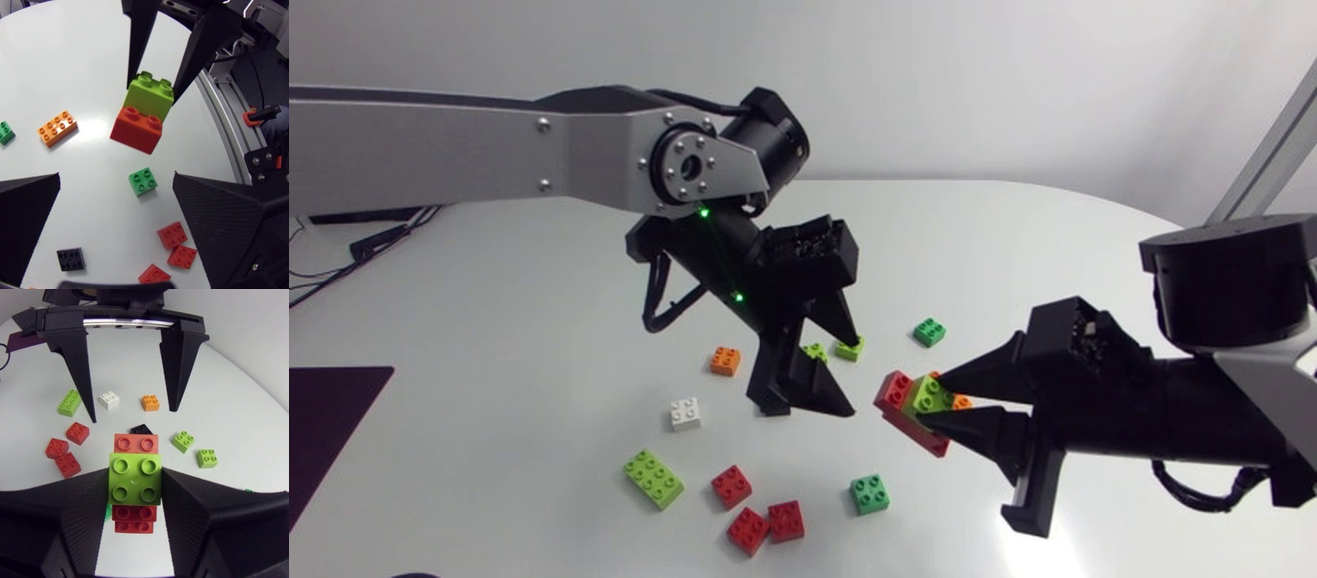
[request] Which one is more distant from the lens: pixel (x=260, y=58) or pixel (x=51, y=217)?
[reply] pixel (x=260, y=58)
[request] Depth to the dark green square brick located at (x=142, y=180), please. No need to be exact.
[reply] 26 cm
[request] For this image, is the camera closer to pixel (x=22, y=177) or not, when compared with pixel (x=98, y=59)? Write 1 for yes and 0 for no.
[reply] 1
[request] Is pixel (x=18, y=214) or is pixel (x=154, y=71) the farther one from the camera?
[reply] pixel (x=154, y=71)
[request] Could you estimate how far pixel (x=117, y=167) is from the camera? No need to be exact.
[reply] 28 cm
